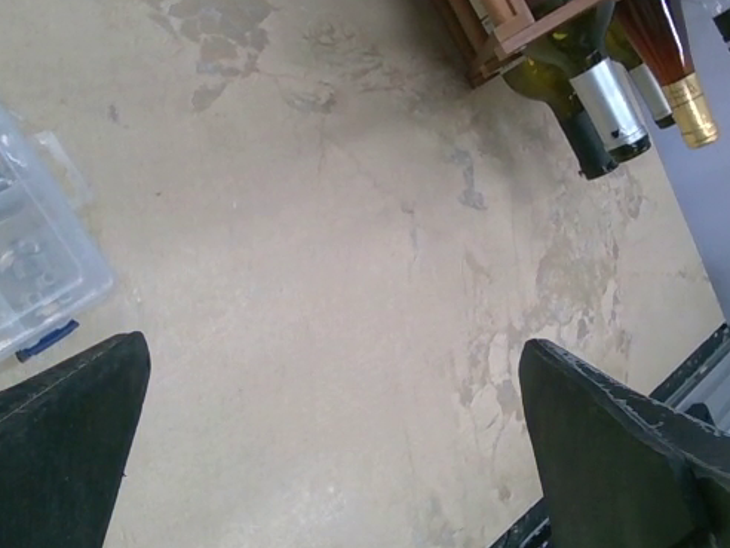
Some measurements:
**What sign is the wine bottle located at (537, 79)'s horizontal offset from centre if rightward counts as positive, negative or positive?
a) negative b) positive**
b) positive

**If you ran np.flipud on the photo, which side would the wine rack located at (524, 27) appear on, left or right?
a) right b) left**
a) right

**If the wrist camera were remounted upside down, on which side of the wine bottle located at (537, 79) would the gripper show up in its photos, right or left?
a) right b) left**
a) right

